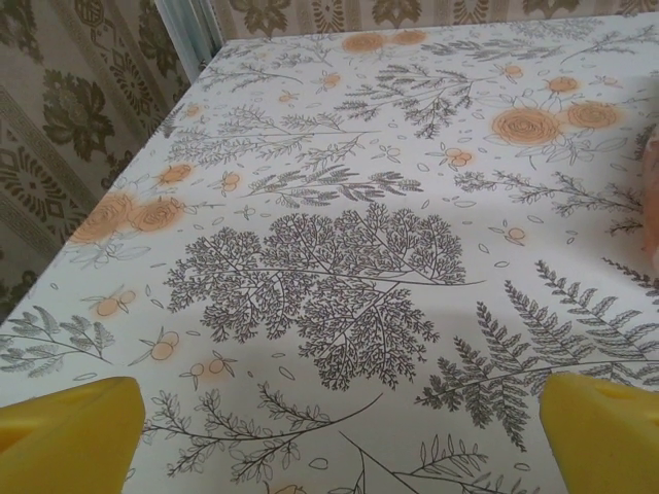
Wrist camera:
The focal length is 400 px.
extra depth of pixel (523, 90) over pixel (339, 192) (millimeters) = 39
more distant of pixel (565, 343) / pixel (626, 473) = pixel (565, 343)
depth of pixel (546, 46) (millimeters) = 313
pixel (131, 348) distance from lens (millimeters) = 193
